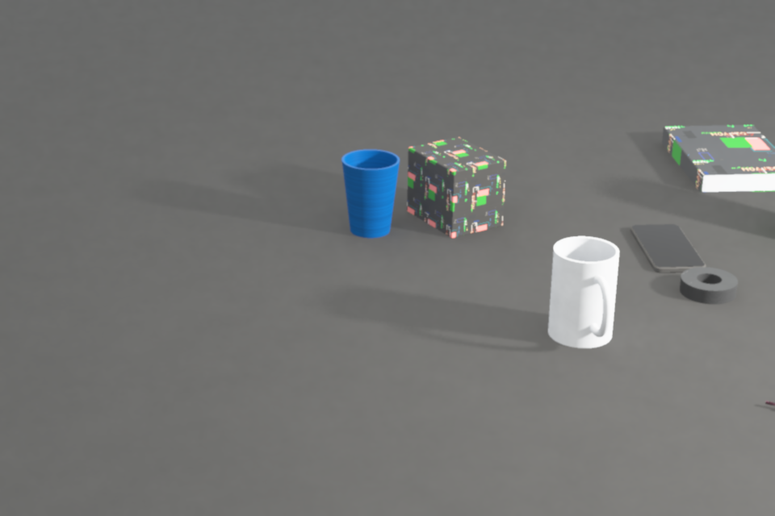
**Estimate the distance that separates the cup at x=370, y=190 and the phone at x=666, y=247.
A) 0.1 m
B) 0.2 m
C) 0.7 m
D) 0.4 m**
D

**Which one is closer up, the cup at x=370, y=190 or pixel x=114, y=480?
A) pixel x=114, y=480
B) the cup at x=370, y=190**
A

**What's the camera depth reading for the mug at x=583, y=292?
A) 2.8 m
B) 0.6 m
C) 1.0 m
D) 1.7 m**
D

